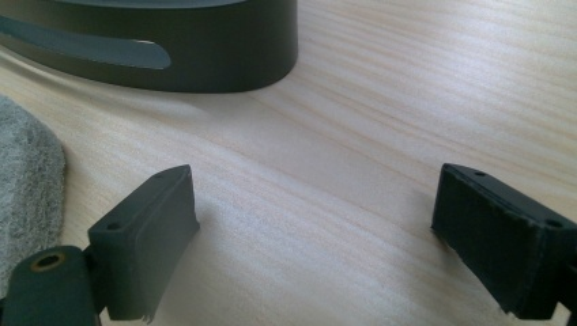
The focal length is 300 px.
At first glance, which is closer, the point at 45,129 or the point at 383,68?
the point at 45,129

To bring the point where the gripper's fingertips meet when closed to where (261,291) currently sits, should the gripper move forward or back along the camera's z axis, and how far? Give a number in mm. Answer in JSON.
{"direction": "back", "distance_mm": 21}

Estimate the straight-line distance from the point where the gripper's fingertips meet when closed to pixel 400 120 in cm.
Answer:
4.8

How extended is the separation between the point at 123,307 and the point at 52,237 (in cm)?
5.6

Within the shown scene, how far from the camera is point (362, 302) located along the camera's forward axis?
0.090 m

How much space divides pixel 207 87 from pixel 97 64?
0.149 feet

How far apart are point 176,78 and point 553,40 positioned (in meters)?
0.180

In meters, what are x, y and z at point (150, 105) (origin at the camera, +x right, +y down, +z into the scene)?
(-0.059, -0.025, 0.127)

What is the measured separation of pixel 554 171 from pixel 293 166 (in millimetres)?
99

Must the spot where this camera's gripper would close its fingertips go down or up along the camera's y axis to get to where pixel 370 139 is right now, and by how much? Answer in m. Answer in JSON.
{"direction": "up", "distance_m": 0.018}

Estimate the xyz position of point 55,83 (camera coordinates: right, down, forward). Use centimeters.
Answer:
(-10.6, -3.7, 13.4)

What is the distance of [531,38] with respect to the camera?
14.5cm

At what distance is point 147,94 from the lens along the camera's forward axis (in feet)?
0.426

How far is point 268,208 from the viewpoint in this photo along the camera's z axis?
105 mm

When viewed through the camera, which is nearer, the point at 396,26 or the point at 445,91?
the point at 445,91

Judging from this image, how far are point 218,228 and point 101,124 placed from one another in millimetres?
70

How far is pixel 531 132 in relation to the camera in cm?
11.9

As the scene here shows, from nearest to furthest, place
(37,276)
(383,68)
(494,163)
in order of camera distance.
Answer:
(37,276) → (494,163) → (383,68)

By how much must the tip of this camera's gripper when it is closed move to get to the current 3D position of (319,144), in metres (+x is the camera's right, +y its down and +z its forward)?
(0.004, -0.016, 0.005)

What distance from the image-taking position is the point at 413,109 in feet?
0.411

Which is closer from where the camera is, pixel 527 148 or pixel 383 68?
pixel 527 148

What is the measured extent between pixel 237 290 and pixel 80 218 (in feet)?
0.203

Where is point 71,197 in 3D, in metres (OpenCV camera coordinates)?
(-0.079, 0.012, 0.107)

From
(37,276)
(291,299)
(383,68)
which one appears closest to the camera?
(37,276)

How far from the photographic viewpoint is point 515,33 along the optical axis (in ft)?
0.484

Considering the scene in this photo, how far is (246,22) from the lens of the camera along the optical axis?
4.02 inches

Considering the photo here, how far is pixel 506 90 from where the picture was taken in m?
0.130
